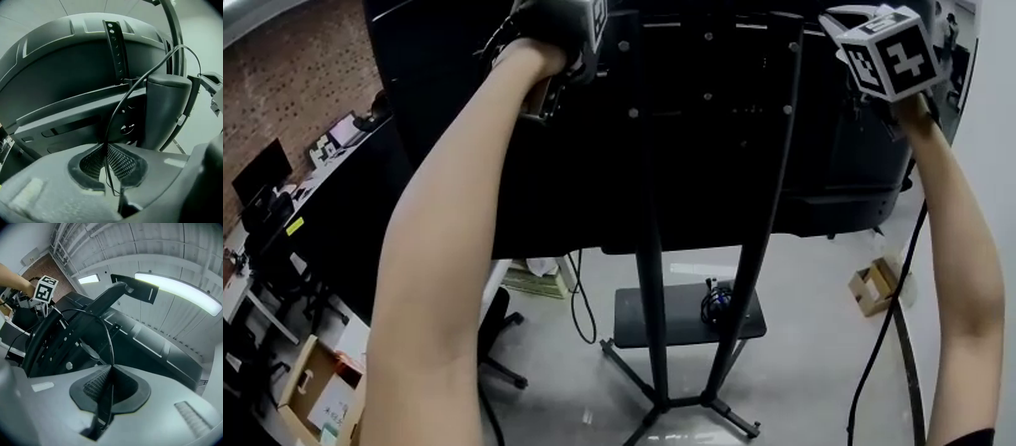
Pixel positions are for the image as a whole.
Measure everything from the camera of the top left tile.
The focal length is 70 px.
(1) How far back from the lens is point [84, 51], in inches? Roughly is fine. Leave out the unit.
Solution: 4
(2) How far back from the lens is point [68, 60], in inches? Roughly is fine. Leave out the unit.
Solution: 3
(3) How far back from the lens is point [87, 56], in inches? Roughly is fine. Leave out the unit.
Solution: 4
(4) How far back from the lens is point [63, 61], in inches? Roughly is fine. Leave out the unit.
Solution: 3
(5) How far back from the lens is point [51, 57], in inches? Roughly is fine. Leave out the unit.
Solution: 3
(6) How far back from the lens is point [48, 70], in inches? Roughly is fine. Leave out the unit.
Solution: 3
